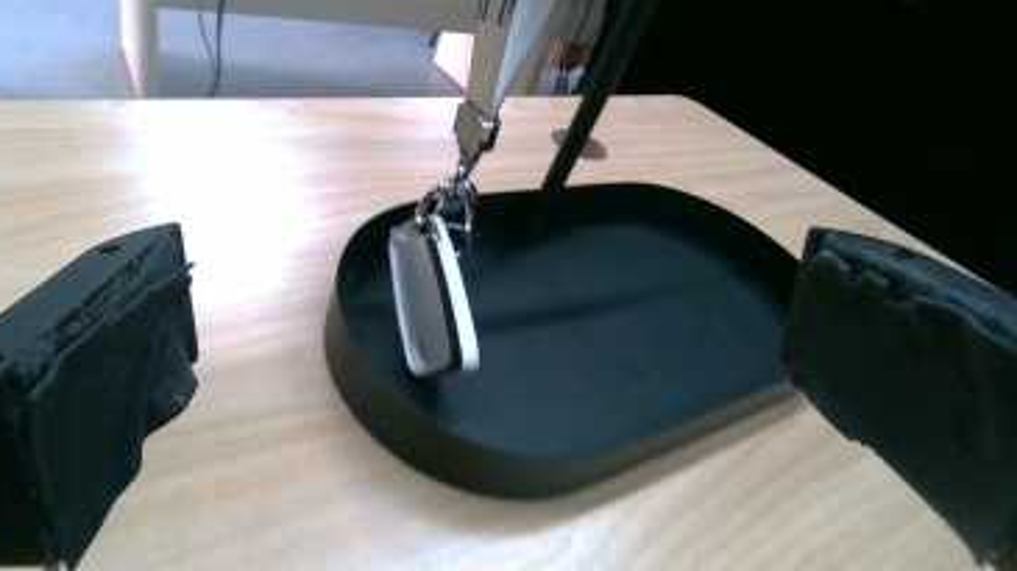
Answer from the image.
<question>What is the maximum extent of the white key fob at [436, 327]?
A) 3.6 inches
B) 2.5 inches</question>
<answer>B</answer>
